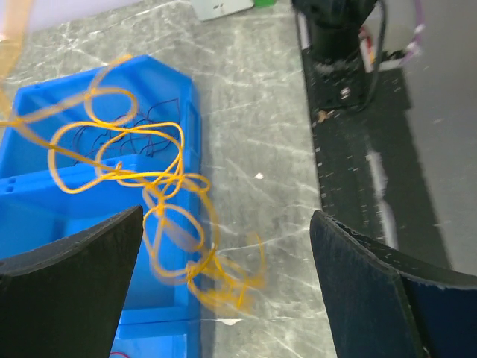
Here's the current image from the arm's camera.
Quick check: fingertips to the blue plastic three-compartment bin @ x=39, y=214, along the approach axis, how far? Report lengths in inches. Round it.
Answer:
5 in
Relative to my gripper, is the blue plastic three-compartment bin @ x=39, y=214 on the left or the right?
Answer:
left
